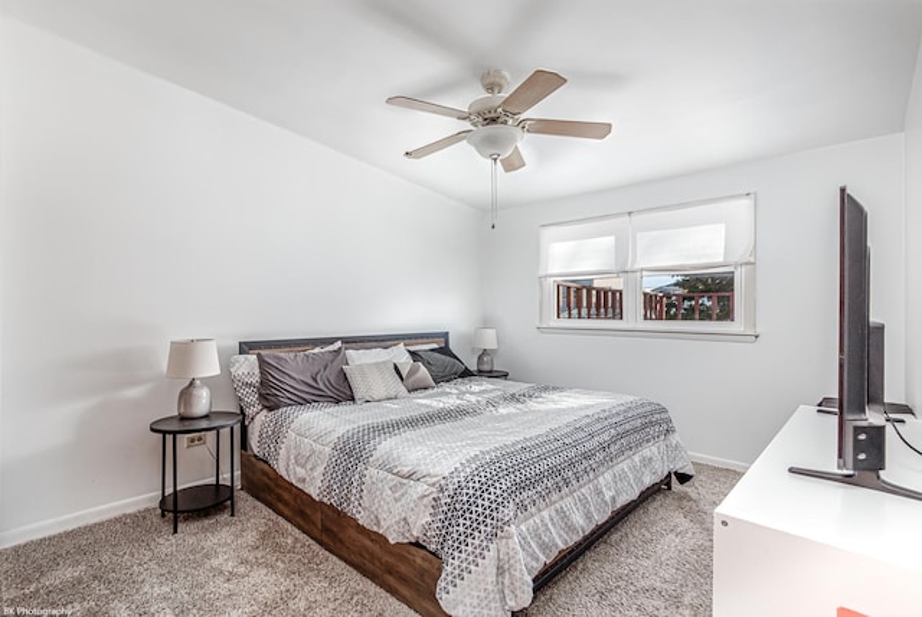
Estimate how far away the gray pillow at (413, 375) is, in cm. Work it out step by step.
Endpoints: (395, 364), (435, 386)
Real span ≈ 36.7 cm
Span in the image = √((435 − 395)² + (386 − 364)²) = 46 px
Focal length ≈ 440 px
Depth = focal length × real span ÷ span in the image = 440 × 36.7 ÷ 46 = 351.0 cm
